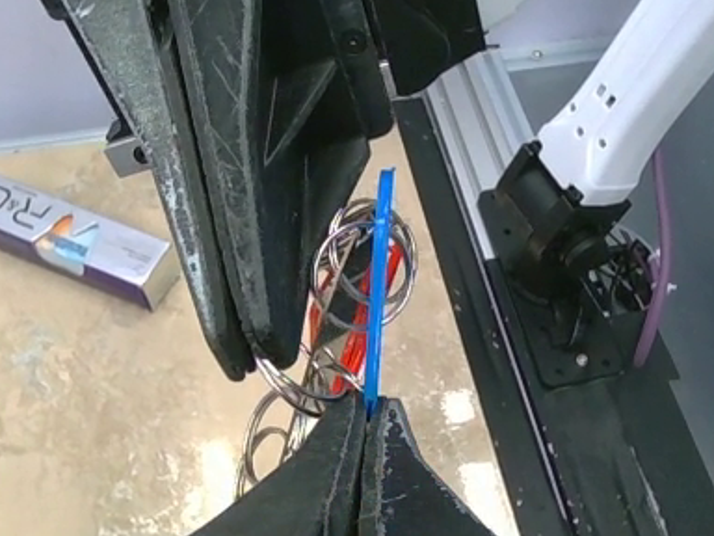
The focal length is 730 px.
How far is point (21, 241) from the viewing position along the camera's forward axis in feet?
2.018

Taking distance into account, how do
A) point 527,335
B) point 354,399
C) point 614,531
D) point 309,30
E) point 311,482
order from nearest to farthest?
point 311,482, point 354,399, point 309,30, point 614,531, point 527,335

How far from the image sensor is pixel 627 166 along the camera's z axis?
47.0cm

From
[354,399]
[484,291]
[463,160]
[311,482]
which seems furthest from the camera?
[463,160]

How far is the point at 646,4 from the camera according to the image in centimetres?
43.1

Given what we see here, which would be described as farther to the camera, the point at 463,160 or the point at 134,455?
the point at 463,160

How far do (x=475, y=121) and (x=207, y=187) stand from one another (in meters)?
0.634

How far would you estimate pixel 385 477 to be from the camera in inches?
3.90

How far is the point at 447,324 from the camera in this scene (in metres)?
0.608

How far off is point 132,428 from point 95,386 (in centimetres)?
5.0

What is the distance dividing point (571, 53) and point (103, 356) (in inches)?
22.43

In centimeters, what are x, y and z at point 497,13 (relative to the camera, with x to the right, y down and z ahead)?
(5.8, -10.5, 30.0)

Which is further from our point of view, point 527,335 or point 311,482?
point 527,335

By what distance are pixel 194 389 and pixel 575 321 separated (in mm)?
312

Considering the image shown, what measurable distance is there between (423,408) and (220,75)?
464 mm

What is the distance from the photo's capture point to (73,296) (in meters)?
0.625

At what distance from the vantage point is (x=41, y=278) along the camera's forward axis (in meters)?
0.635

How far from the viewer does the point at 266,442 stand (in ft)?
1.814

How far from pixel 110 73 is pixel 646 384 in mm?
527

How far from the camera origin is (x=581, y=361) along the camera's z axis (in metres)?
0.572

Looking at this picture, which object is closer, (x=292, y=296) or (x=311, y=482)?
(x=311, y=482)

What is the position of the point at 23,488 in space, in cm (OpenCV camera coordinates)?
(-24.2, 16.0, 53.6)

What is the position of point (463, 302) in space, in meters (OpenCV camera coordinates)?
(0.093, 0.030, 0.621)
